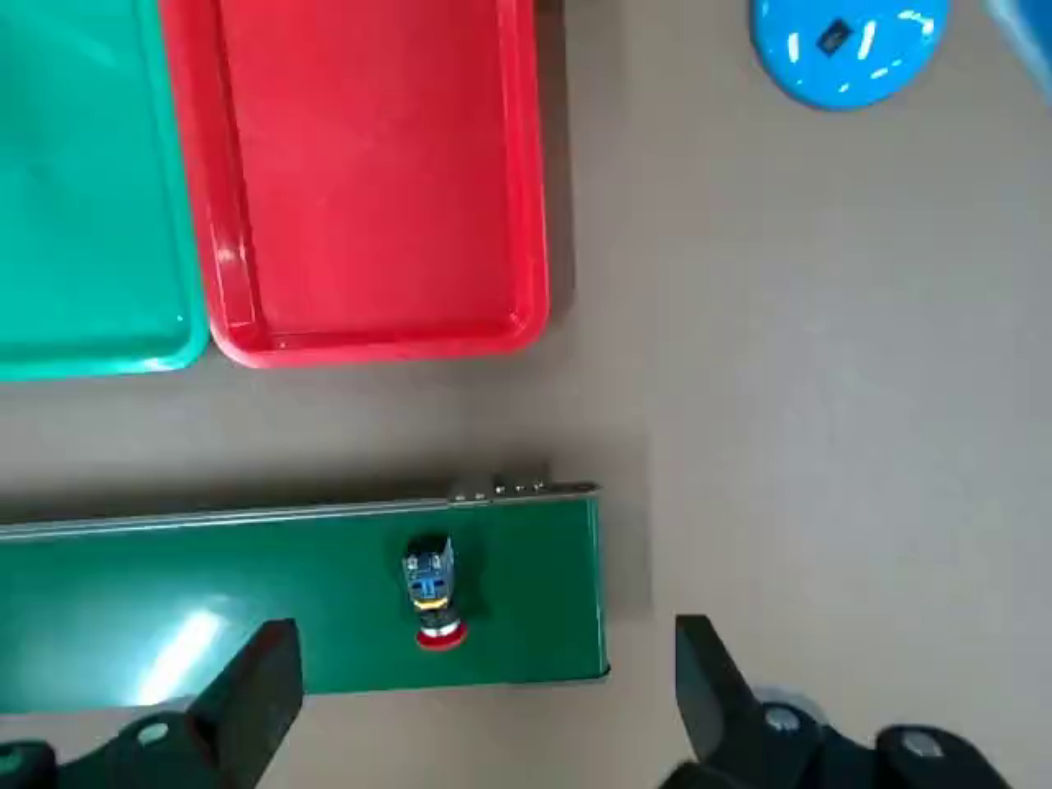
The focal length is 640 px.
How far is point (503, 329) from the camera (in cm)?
49.7
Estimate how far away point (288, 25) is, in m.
0.47
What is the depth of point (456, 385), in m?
0.53
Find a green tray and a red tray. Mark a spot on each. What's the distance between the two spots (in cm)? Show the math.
Green tray: pixel (101, 278), depth ≈ 51.0 cm
Red tray: pixel (359, 132), depth ≈ 48.7 cm
Offset in the image plane ≈ 24.1 cm
Depth offset = 51.0 - 48.7 = 2.3 cm
Distance = √(offset in the image plane² + depth offset²) = √(24.1² + 2.3²) = 24.2 cm
